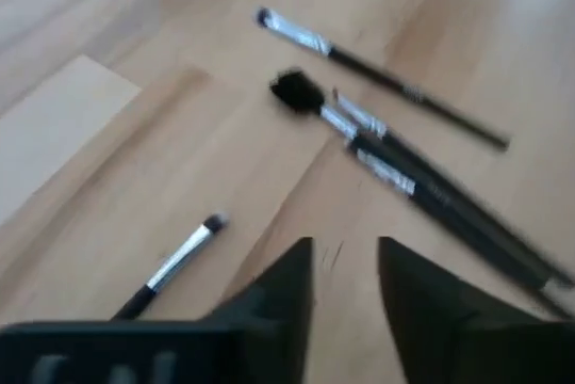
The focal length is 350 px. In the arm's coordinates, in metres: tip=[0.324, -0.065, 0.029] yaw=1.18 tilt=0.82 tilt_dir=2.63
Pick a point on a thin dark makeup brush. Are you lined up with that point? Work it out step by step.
Thin dark makeup brush: pixel (513, 241)
Spot straight below the gripper: (329, 283)
Error right in the picture: about 0.087 m
Error up in the picture: about 0.020 m
Picture right, in the arm's axes = (cos(yaw), sin(yaw)) = (cos(1.18), sin(1.18)) = (0.381, 0.925)
Picture up, in the arm's axes = (-sin(yaw), cos(yaw)) = (-0.925, 0.381)
Move = error right * picture right + error up * picture up = 0.087 * (0.381, 0.925) + 0.020 * (-0.925, 0.381) = (0.015, 0.088) m
New position = tip + move = (0.324, -0.065) + (0.015, 0.088) = (0.339, 0.023) m
Length of the move = sqrt(0.015^2 + 0.088^2) = 0.089 m
Lined up (within 0.02 m)? 0.089 >= 0.02, so no
